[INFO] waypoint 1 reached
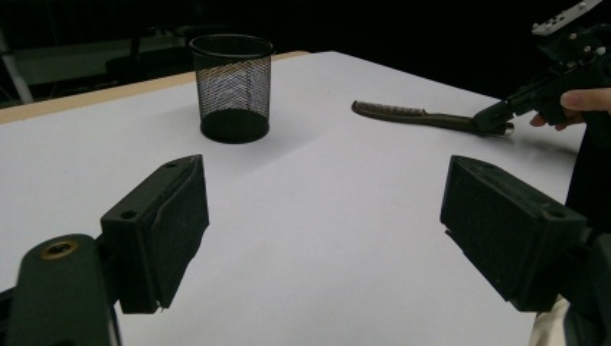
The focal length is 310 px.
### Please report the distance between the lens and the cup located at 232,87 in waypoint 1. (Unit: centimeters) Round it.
32 centimeters

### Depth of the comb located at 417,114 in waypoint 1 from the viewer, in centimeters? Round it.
44 centimeters

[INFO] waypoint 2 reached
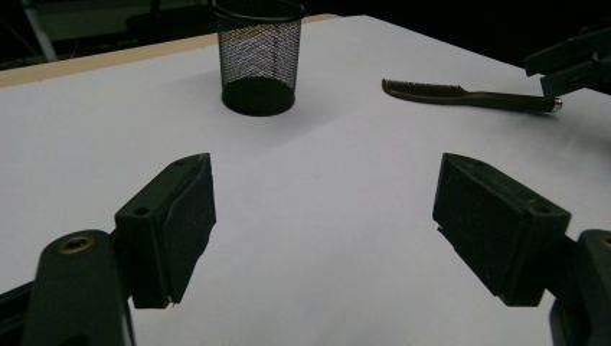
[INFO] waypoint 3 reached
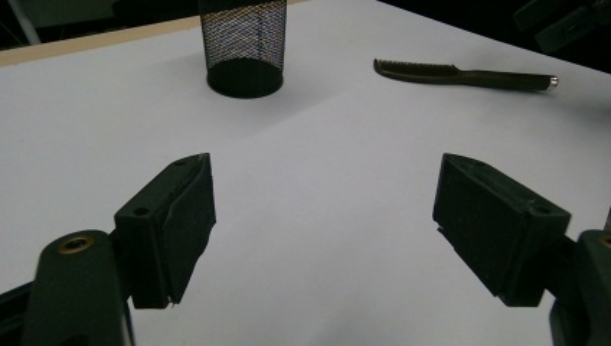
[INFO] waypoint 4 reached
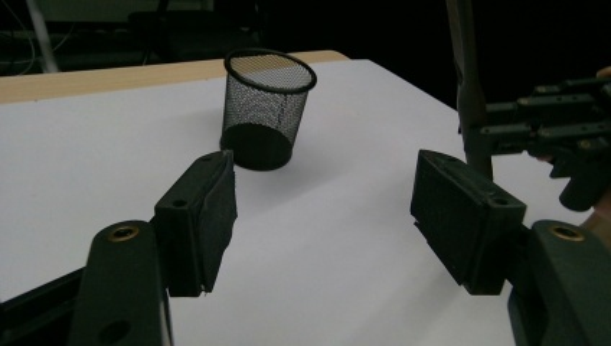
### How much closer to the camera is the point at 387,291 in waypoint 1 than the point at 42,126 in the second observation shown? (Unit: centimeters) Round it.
7 centimeters

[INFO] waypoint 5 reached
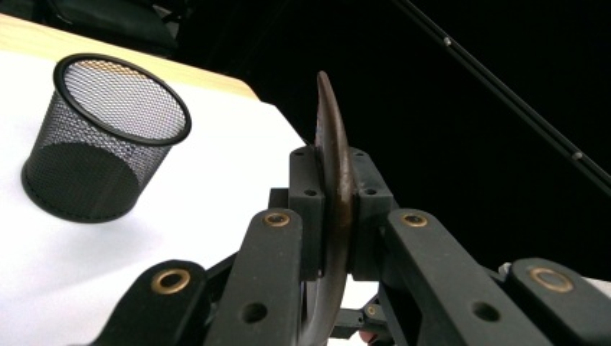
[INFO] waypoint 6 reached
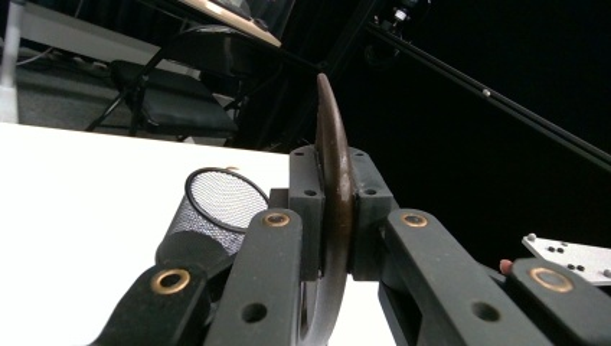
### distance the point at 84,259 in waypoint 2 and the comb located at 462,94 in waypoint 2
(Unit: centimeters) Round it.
43 centimeters

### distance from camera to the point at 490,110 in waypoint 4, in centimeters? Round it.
24 centimeters

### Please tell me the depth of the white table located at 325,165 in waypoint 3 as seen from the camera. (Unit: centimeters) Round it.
26 centimeters

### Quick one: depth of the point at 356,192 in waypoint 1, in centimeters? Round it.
31 centimeters

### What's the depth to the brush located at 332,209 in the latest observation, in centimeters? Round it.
9 centimeters

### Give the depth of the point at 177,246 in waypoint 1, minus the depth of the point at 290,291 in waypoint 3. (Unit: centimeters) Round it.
-10 centimeters

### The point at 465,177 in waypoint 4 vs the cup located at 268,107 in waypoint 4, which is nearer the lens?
the point at 465,177 in waypoint 4

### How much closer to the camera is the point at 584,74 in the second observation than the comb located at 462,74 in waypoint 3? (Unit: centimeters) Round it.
8 centimeters

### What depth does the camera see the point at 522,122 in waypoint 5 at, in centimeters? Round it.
101 centimeters

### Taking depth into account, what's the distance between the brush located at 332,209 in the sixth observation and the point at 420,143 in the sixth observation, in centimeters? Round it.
129 centimeters

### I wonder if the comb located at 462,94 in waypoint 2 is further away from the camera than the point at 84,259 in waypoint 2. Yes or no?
yes

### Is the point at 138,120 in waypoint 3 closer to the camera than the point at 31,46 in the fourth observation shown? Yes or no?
yes

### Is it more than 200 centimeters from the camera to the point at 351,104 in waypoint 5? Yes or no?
no

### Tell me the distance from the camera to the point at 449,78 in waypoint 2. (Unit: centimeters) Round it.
46 centimeters

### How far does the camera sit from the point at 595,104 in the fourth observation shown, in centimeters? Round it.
23 centimeters

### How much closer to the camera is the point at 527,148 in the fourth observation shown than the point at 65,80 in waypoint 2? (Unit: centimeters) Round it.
13 centimeters

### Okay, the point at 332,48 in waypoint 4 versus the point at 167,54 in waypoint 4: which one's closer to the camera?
the point at 167,54 in waypoint 4

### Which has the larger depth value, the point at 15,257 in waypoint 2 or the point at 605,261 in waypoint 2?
the point at 15,257 in waypoint 2

